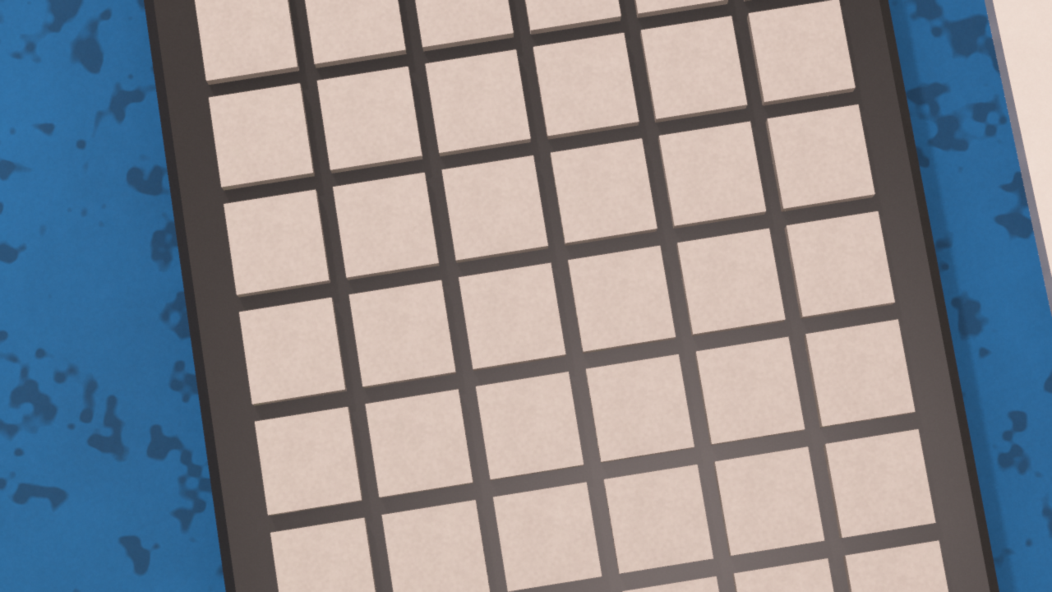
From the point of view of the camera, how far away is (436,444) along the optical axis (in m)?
0.372

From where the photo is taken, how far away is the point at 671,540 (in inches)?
14.56

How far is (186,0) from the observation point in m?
0.386

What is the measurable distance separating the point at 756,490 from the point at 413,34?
99mm

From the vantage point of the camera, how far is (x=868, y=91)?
0.384 m

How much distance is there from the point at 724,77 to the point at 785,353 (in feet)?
0.161

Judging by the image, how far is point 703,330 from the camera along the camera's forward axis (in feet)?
1.230

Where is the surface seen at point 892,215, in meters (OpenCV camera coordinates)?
(0.063, -0.014, 0.381)

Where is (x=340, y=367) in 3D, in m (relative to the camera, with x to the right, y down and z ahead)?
(-0.032, 0.012, 0.374)

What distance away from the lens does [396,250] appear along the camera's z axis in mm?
377

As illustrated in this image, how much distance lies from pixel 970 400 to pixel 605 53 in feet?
0.294

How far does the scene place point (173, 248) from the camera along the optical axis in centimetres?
39.4

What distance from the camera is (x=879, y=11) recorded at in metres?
0.386

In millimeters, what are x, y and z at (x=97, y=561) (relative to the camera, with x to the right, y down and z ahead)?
(-75, 47, 387)

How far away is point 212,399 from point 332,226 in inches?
1.42

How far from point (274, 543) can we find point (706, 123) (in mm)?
104

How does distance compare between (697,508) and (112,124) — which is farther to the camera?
(112,124)

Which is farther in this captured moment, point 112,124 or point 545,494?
point 112,124

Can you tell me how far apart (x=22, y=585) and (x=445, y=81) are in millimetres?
115

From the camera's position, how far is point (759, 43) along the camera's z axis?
382 mm
